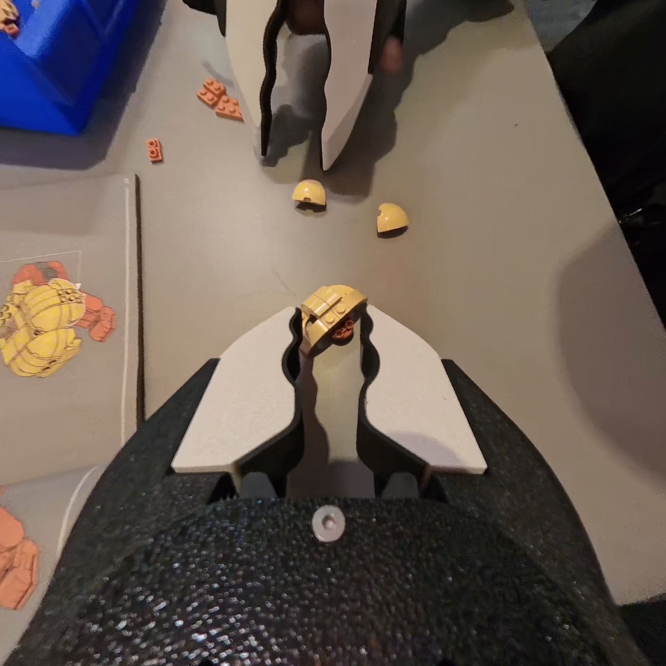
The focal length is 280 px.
Range to pixel x=313, y=173, in inches? Leave out the unit.
Answer:
7.7
Range to pixel x=159, y=177, in inches? Leave out the unit.
Answer:
7.5
Range to pixel x=612, y=495, in inches? Leave out the unit.
Answer:
5.7
Range to pixel x=372, y=187, in inches? Leave out the unit.
Answer:
7.6
Range to pixel x=510, y=376, in inches? Leave out the unit.
Answer:
6.3
Range to pixel x=643, y=266, in inches? Leave out the unit.
Answer:
7.3
Roughly how far is pixel x=643, y=266 from pixel x=49, y=495 in the actual scene, in inches? Leave out the unit.
Answer:
13.5
Report the depth value at pixel x=49, y=495. Give it in inches. Leave out the unit.
Answer:
4.3
